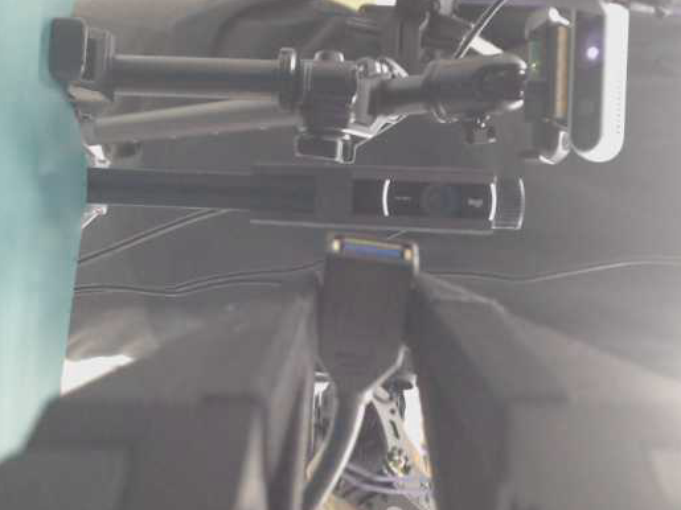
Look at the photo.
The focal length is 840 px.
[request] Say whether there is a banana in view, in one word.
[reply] No
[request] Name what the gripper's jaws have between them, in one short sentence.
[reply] A black cable connector is between the gripper's jaws.
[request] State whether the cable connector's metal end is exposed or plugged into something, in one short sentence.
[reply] The connector's metal end is exposed and not plugged in.
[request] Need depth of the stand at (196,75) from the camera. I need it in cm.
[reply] 52.4
